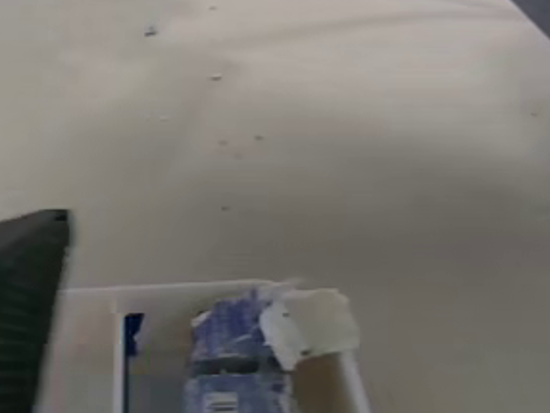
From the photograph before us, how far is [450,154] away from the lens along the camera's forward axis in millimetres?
213

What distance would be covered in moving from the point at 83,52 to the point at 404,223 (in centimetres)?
12.6

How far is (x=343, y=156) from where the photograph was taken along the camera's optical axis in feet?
0.685

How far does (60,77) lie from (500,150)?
0.440 feet

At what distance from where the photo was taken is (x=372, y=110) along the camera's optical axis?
0.229 metres

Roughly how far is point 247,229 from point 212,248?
1.1 cm

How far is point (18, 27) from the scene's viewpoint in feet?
0.845

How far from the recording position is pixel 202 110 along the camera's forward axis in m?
0.223

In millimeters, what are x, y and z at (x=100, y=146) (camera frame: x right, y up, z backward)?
(-47, 16, -205)

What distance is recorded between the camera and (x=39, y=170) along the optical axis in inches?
7.67

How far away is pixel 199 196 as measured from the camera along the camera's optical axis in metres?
0.190

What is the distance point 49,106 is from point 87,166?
0.109ft

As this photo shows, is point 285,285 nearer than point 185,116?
Yes

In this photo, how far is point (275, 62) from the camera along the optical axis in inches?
9.83

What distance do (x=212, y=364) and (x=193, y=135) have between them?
0.094m

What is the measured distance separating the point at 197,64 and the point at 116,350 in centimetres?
12.7

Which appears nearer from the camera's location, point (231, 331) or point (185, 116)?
point (231, 331)

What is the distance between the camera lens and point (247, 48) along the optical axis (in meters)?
0.256

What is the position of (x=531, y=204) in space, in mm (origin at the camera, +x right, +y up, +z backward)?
(67, 1, -196)

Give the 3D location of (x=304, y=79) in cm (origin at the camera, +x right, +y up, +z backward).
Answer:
(0.9, 4.1, -24.1)
